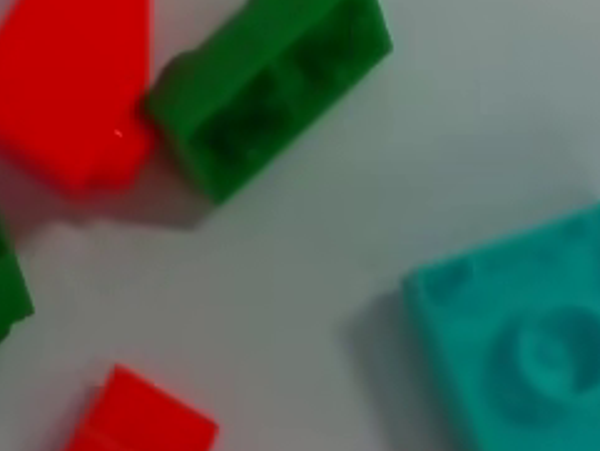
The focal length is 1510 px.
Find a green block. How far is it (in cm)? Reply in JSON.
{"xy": [265, 68], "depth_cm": 18.3}
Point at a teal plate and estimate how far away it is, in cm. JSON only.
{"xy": [563, 347], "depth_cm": 19.0}
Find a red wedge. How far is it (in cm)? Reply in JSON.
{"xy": [63, 46], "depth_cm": 18.3}
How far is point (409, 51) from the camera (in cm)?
20.1
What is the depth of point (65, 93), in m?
0.183
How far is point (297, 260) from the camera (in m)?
0.197
